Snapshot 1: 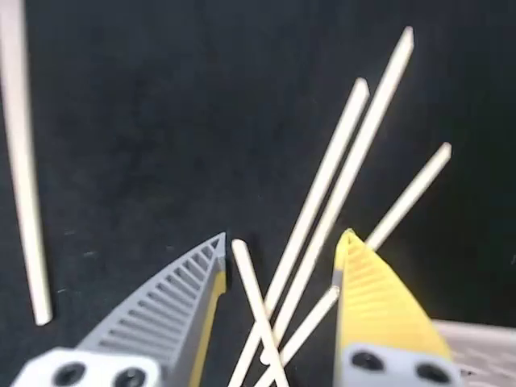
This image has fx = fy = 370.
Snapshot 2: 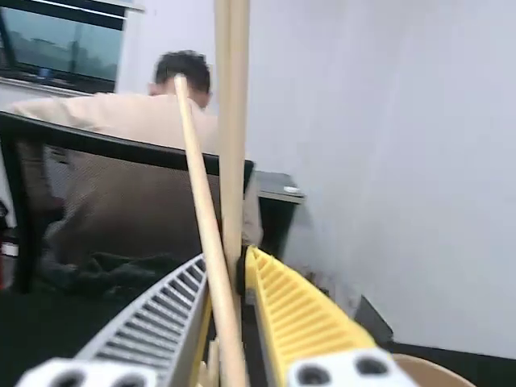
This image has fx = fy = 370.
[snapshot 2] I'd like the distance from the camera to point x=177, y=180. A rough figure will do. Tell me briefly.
About 26 in.
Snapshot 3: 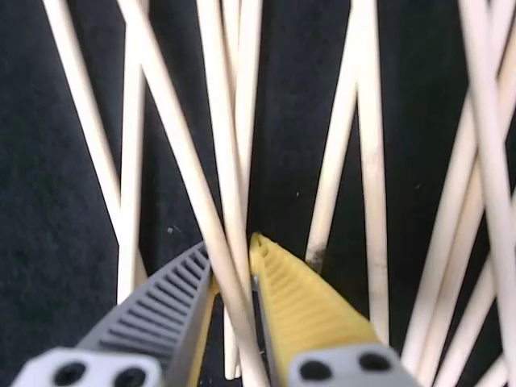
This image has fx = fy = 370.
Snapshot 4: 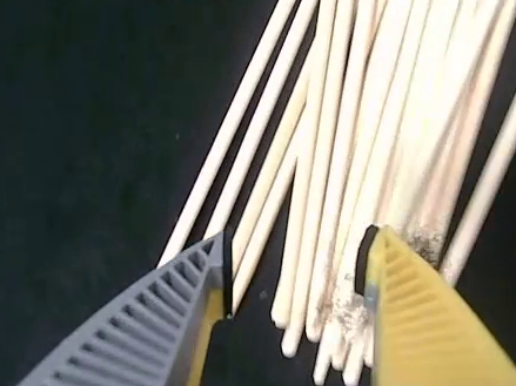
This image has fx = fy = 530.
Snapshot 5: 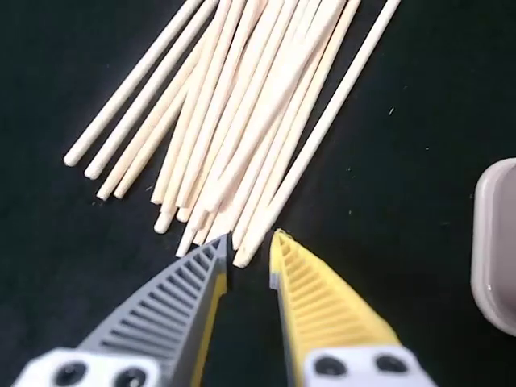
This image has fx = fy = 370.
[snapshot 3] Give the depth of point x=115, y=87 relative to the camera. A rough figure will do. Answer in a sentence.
I'd estimate 4 in.
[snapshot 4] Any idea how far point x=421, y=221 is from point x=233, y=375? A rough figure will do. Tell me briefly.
Roughly 4 in in a straight line.
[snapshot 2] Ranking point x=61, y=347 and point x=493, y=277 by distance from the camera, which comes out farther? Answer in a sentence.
Point x=493, y=277 is further.
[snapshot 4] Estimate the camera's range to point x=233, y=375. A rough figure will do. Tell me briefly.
Maybe 8 in.
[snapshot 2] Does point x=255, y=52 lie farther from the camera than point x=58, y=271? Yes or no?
Yes
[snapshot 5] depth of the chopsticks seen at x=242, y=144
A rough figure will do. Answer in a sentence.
The camera is 6 in from the chopsticks seen at x=242, y=144.
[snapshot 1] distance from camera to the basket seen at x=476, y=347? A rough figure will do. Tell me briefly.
Around 7 in.
